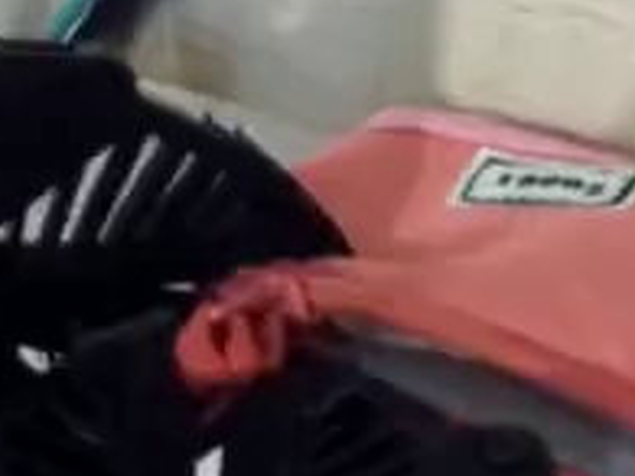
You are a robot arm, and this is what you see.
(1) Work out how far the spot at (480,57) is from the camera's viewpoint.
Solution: 0.289 metres
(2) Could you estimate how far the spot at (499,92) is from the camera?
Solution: 0.288 metres
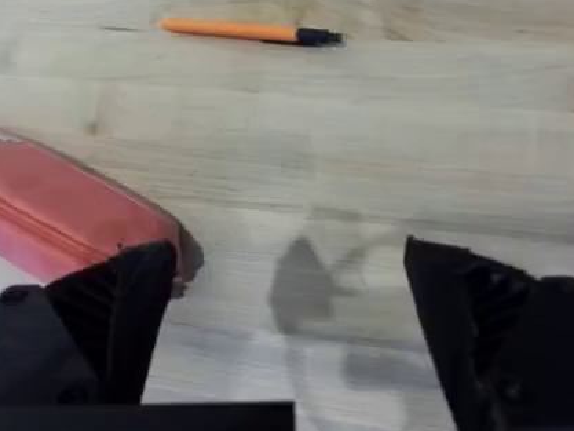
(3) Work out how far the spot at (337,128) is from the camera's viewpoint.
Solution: 0.379 metres
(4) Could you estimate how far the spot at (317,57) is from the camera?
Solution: 0.385 metres
